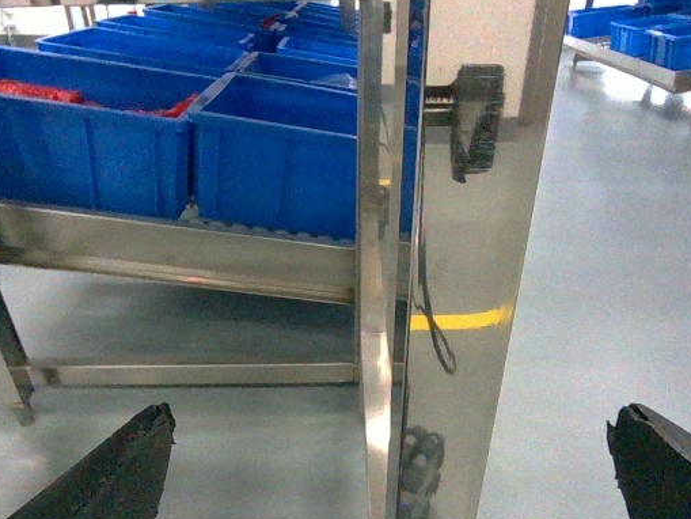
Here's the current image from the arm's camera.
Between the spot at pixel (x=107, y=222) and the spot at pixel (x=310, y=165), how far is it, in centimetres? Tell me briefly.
They're about 32.0 centimeters apart.
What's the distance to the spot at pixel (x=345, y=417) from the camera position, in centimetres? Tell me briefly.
Somewhere near 89.4 centimeters.
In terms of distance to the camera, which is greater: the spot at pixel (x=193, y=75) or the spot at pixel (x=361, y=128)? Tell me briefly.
The spot at pixel (x=193, y=75), it's more distant.
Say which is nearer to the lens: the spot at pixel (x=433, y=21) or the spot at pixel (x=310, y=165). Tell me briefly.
The nearer one is the spot at pixel (x=433, y=21).
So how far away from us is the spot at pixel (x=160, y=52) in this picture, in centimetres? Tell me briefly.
About 143.9 centimeters from the camera.
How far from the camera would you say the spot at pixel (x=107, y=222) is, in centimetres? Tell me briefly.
82.2 centimeters, roughly.
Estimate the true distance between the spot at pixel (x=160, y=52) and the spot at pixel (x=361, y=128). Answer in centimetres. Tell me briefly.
Just about 97.6 centimeters.
